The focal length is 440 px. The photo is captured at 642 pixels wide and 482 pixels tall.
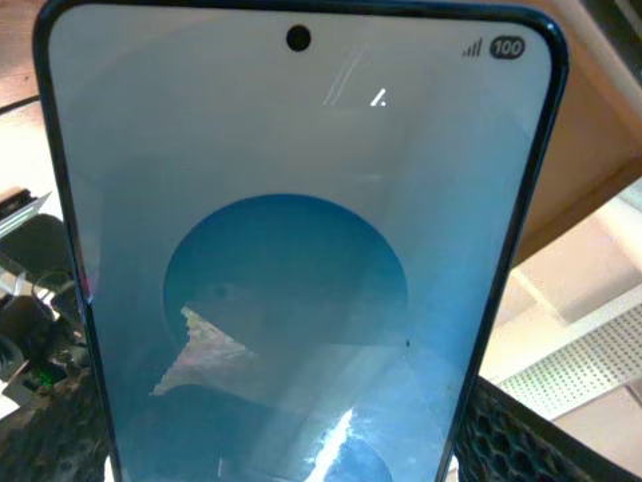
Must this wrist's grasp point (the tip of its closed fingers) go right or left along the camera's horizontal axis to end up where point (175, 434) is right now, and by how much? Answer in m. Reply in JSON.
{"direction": "left", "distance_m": 0.023}

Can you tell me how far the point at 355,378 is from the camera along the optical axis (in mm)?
87

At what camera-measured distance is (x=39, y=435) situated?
72 millimetres

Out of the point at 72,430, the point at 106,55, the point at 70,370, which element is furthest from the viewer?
the point at 70,370

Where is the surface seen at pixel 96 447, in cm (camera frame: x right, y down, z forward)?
(-5.0, 4.6, 9.2)

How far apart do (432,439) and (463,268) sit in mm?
41

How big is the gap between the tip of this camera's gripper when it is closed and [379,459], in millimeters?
25

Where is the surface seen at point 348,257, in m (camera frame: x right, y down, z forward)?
(0.005, 0.003, 0.077)

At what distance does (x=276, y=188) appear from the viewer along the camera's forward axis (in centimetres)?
7.1

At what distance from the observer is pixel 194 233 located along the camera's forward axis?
0.074 metres

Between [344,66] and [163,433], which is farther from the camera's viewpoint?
[163,433]

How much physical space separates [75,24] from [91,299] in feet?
0.152

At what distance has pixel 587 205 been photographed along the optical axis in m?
0.932

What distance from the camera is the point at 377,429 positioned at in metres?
0.092

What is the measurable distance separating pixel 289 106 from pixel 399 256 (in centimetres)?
3.1

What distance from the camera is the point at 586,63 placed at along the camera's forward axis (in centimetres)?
87.8

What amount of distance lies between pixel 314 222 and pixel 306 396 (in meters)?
0.038

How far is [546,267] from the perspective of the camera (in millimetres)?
2376

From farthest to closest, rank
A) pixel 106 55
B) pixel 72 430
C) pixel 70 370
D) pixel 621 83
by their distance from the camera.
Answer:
pixel 621 83
pixel 70 370
pixel 72 430
pixel 106 55

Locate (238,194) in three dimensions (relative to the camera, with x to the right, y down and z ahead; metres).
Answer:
(-0.014, -0.008, 0.072)

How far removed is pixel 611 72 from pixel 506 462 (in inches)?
40.59

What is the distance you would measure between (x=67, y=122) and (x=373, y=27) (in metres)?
0.049

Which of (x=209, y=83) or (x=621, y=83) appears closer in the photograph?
(x=209, y=83)

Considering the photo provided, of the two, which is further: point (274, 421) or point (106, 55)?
point (274, 421)

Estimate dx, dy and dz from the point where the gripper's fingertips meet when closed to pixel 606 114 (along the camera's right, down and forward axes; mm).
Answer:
(578, -287, 813)

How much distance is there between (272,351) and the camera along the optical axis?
0.084 meters

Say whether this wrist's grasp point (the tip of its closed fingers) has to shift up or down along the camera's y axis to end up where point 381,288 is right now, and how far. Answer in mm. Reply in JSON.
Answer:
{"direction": "up", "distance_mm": 25}
